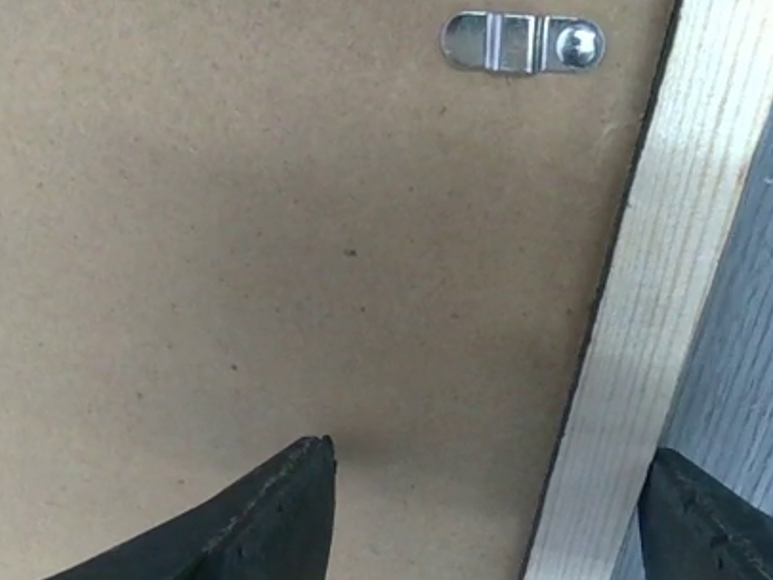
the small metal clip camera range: 5 inches
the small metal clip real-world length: 1 inch
